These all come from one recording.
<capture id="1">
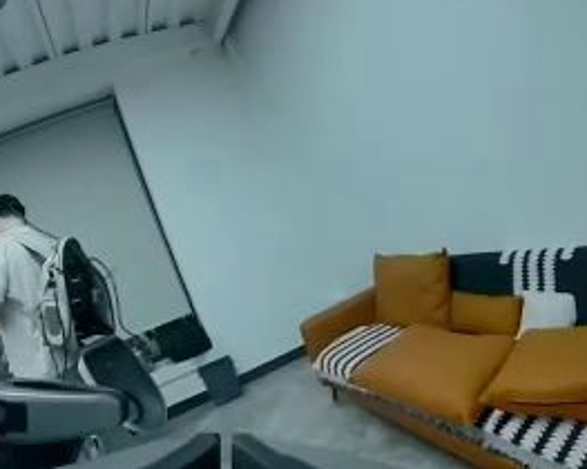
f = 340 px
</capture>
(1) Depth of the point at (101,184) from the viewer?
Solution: 2.32 meters
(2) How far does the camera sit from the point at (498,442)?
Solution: 0.77 meters
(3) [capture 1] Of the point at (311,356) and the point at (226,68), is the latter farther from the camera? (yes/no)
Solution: Yes
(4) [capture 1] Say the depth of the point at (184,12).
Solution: 2.39 meters
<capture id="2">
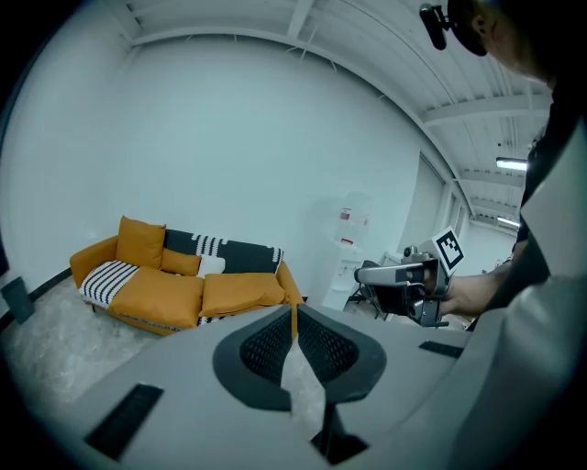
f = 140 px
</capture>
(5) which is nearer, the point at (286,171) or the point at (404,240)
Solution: The point at (286,171)
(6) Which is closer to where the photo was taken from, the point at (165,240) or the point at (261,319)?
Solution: The point at (261,319)
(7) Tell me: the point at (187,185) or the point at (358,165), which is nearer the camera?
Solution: The point at (187,185)
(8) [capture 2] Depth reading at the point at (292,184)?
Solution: 1.19 meters
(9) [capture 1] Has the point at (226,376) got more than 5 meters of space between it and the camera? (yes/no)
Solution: No
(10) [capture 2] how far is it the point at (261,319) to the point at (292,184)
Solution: 1.23 meters
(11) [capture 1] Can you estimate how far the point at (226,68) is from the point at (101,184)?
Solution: 1.42 meters
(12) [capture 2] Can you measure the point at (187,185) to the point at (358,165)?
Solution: 1.66 meters
